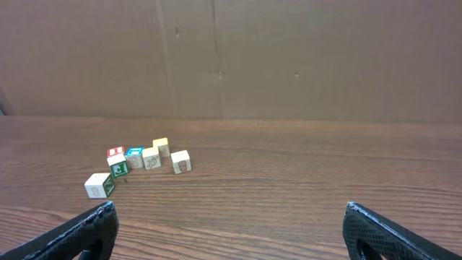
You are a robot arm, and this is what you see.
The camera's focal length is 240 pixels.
How far forward must the end effector still travel before its fingertips draw even with the block located at [99, 186] in inches? Round it. Format: JSON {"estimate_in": 9}
The block located at [99, 186] sideways from the fingers: how far in inches? Round it. Format: JSON Use signs: + is left. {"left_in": 8}
